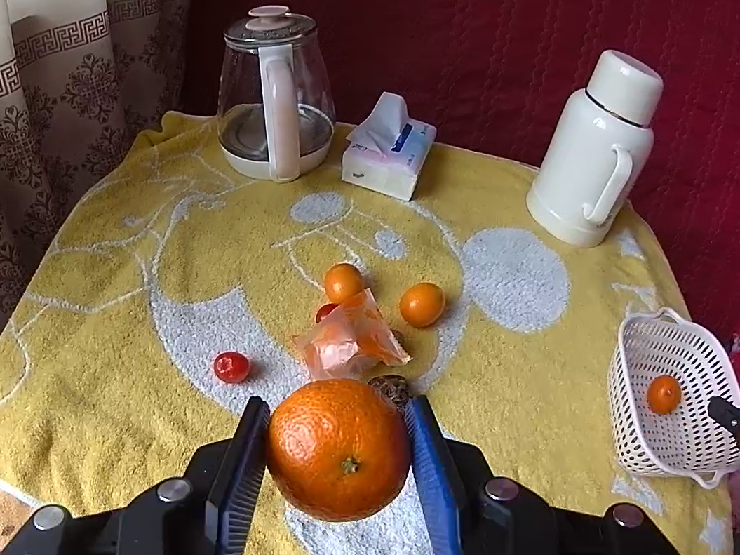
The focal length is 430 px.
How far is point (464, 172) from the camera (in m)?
0.562
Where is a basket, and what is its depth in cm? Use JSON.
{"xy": [672, 340], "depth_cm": 34.4}
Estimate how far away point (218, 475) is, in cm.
8.0
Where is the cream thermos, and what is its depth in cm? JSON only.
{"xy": [595, 151], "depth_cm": 40.4}
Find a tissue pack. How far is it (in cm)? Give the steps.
Position in the image: (389, 151)
Endpoints: (353, 131), (425, 159)
Span in pixels = sqrt((425 - 353)^2 + (159 - 131)^2) = 77 px
Real span ≈ 9.4 cm
Depth = focal length * real span / span in pixels = 430 * 9.4 / 77 = 52.5 cm
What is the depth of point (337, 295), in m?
0.392
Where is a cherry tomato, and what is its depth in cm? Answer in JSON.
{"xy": [230, 366], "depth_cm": 33.5}
